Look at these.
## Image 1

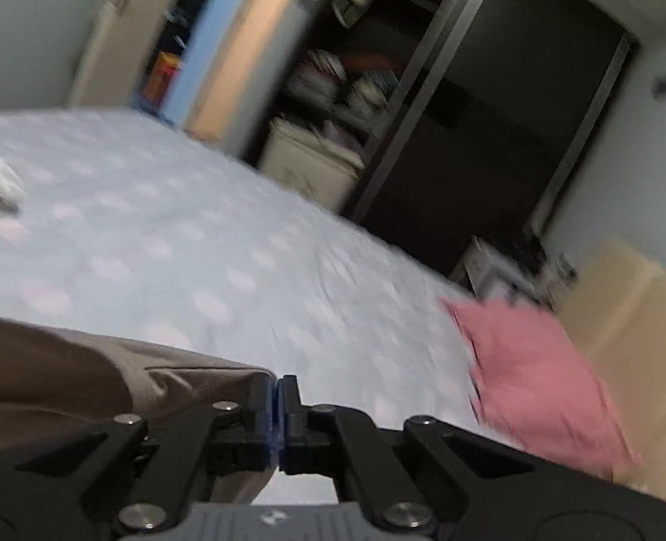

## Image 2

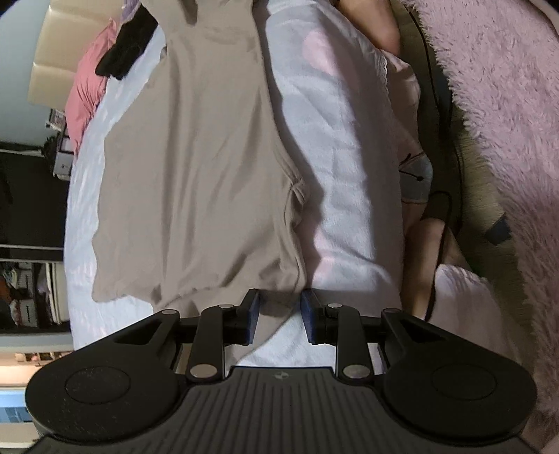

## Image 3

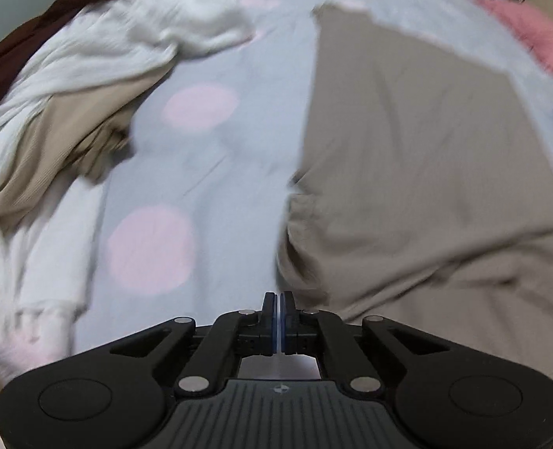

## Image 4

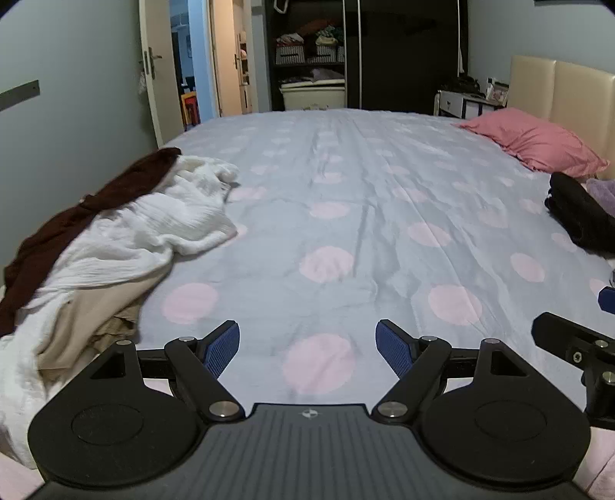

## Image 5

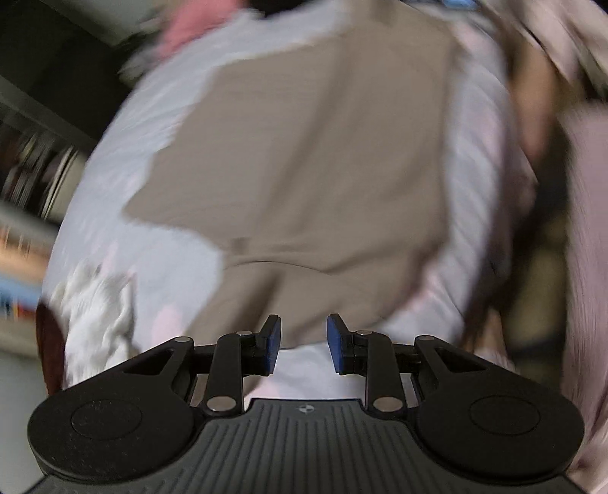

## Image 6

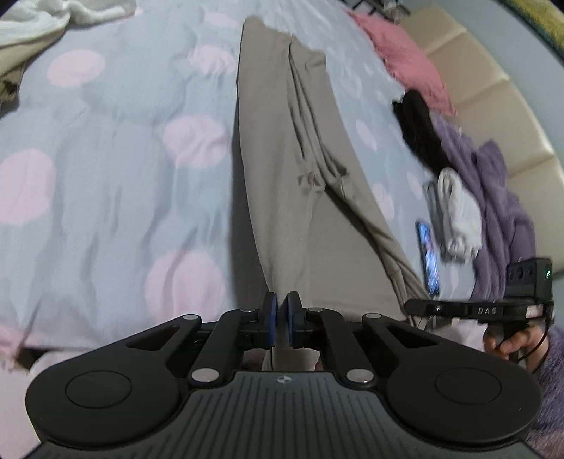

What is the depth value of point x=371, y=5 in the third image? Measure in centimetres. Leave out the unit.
44.5
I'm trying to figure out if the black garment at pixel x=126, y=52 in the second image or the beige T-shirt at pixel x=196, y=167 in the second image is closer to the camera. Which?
beige T-shirt
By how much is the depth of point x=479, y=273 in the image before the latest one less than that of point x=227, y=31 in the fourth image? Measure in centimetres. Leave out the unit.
266.8
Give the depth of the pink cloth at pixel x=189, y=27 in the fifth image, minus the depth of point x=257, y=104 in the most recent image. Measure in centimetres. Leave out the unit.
60.3
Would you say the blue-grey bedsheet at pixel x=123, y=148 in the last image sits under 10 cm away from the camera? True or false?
False.
